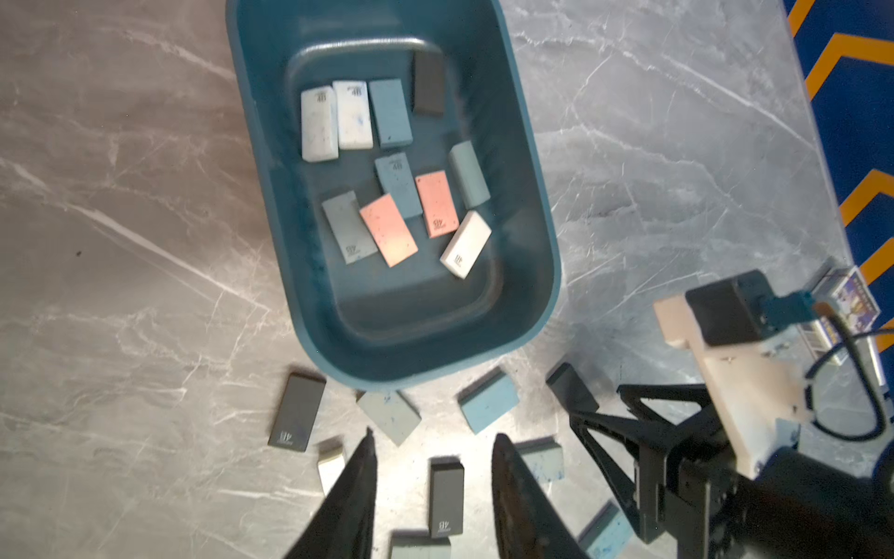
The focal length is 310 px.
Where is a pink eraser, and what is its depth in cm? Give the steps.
Location: (437, 203)
Endpoints: (428, 173), (445, 234)
Apparent span = √((445 - 428)² + (234 - 173)²) = 63 px
Real span ≈ 4.6 cm
Depth = focal length · real span / apparent span = 310 · 4.6 / 63 = 22.6 cm
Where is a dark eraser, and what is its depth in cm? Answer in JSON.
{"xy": [447, 498], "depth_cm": 23.3}
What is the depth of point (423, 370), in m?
0.181
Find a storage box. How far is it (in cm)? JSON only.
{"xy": [261, 146], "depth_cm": 16.4}
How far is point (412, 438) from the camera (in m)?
0.239
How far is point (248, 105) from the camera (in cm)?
16.4
